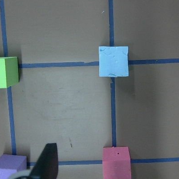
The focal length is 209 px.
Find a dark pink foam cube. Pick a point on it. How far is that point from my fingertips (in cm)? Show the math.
Where the fingertips would meet: pixel (119, 146), depth ≈ 16.0 cm
Dark pink foam cube: pixel (117, 161), depth ≈ 43.9 cm
Ahead = object depth − fingertip depth = 43.9 − 16.0 = 27.9 cm
Right of the fingertips ≈ 1.6 cm
Down from the fingertips ≈ 13.3 cm
Straight-line distance = √(ahead² + right² + down²) = √(27.9² + 1.6² + 13.3²) = 30.9 cm
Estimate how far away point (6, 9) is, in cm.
45.9
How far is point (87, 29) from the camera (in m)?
0.465
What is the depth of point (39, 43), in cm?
46.8
